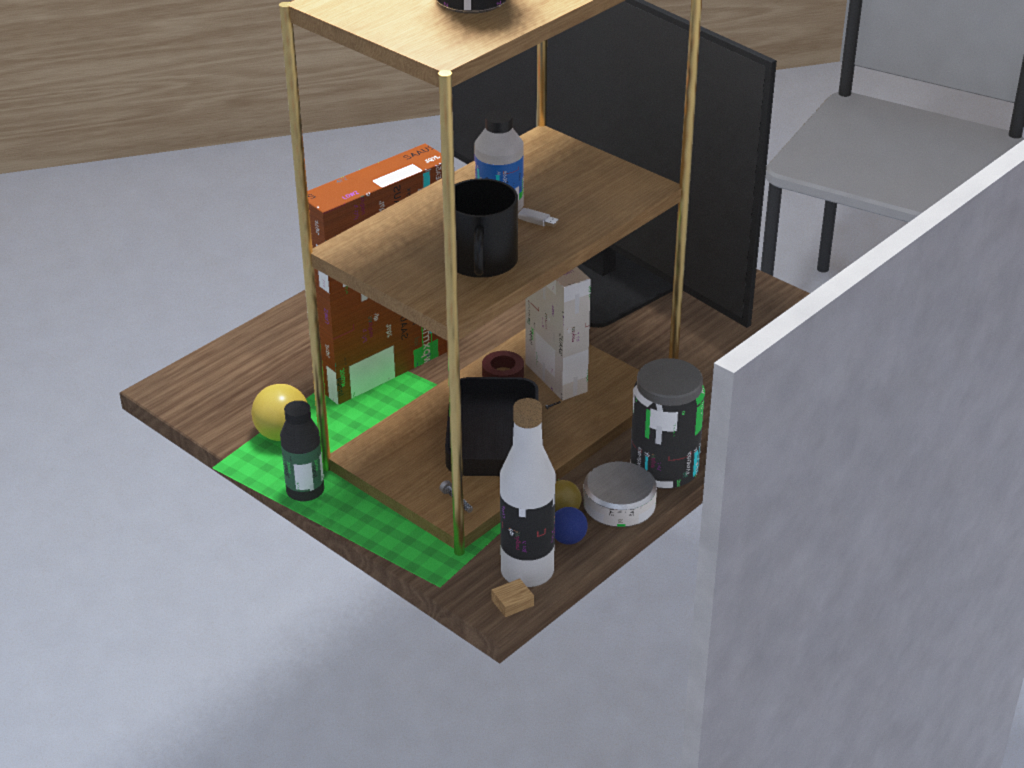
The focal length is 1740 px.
The bottle at (527,501) sits 1.9 m from the camera.
The estimated distance from point (983,247) to the jar at (668,421) is 0.5 m.
Of the two, point (395,8) and point (525,142), the one nearest the camera is point (395,8).
From where the picture was taken, the mug at (486,227) is about 1.8 m away.
The vector from the bottle at (527,501) to point (395,8) has a length of 0.5 m.
Between the jar at (668,421) and point (983,247), the one closer to the camera is point (983,247).
Of point (78,6) and point (618,254), the one farther from the camera is point (78,6).
